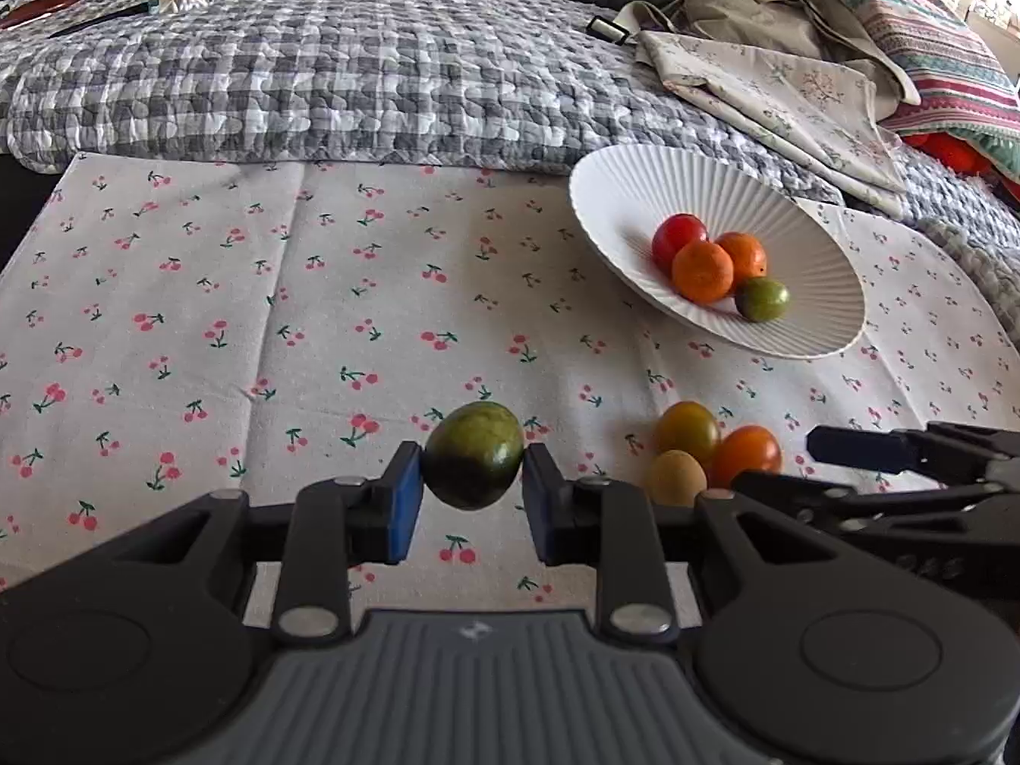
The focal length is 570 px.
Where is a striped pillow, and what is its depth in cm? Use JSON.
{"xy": [913, 36], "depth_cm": 53.0}
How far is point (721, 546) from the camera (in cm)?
7.5
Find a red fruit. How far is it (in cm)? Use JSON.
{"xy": [681, 228], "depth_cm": 33.1}
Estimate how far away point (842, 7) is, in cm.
60.4
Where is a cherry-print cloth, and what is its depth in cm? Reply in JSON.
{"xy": [187, 328], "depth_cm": 26.1}
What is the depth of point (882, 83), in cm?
53.4
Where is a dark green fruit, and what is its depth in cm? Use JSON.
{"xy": [474, 451], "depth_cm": 14.0}
